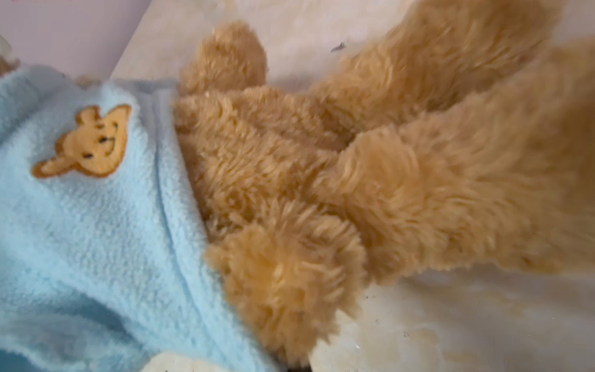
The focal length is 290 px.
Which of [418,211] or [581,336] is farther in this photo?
[581,336]

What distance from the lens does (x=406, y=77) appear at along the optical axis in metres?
0.139

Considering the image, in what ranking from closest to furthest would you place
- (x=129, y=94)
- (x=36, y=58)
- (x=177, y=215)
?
(x=177, y=215) → (x=129, y=94) → (x=36, y=58)

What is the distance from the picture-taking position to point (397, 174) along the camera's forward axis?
0.094 metres

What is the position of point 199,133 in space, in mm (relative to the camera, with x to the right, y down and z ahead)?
(-38, -19, 112)

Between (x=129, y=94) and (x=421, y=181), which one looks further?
(x=129, y=94)

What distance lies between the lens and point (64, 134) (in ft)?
0.353

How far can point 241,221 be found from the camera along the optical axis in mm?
95

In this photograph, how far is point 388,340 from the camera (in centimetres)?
15.5

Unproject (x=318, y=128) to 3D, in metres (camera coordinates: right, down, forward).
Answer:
(0.009, -0.025, 0.136)

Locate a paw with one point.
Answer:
(278, 294)

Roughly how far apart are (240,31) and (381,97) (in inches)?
3.13

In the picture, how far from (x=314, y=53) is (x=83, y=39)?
57.7 cm

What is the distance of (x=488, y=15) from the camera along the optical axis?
12.8 centimetres

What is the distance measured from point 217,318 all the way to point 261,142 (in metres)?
0.058

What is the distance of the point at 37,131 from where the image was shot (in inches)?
4.15

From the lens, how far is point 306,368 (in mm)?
78
